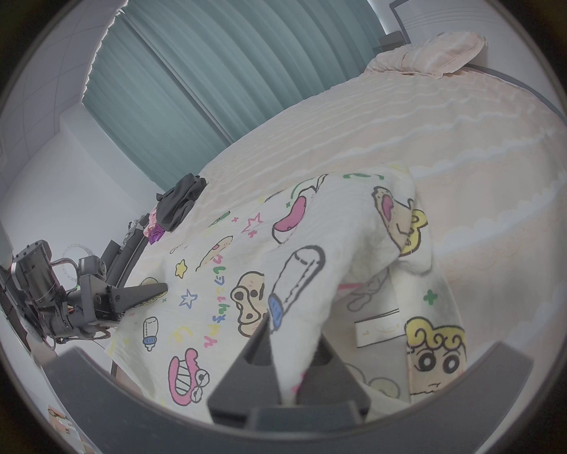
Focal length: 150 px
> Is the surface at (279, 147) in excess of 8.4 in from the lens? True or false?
true
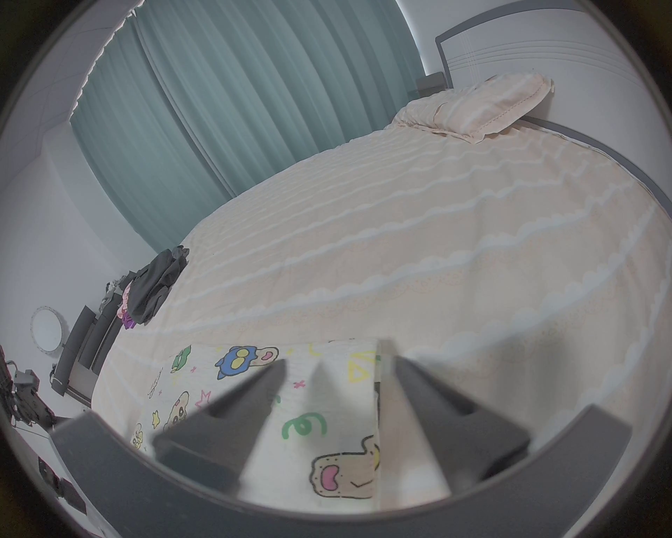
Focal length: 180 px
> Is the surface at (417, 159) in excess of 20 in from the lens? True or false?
false
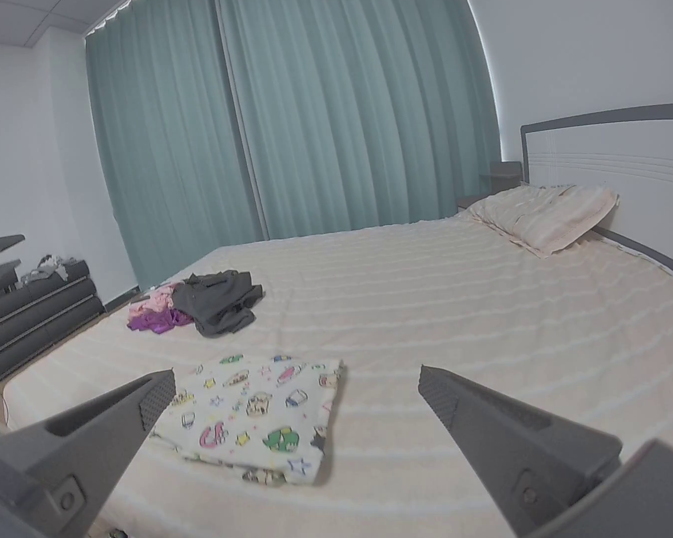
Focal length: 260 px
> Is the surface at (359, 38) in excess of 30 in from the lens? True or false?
true
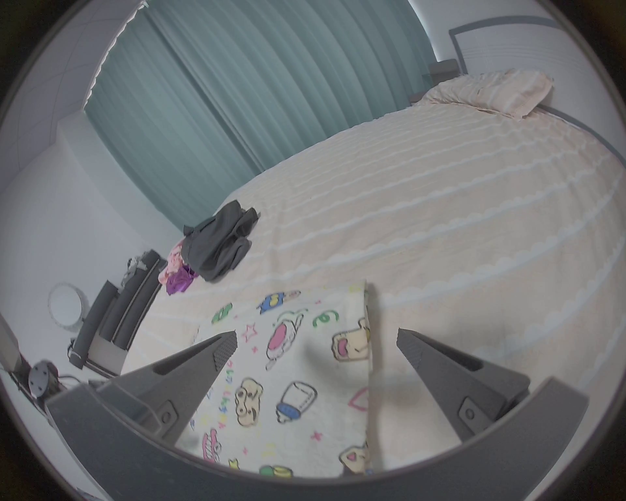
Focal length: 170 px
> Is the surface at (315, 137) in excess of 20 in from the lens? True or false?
true
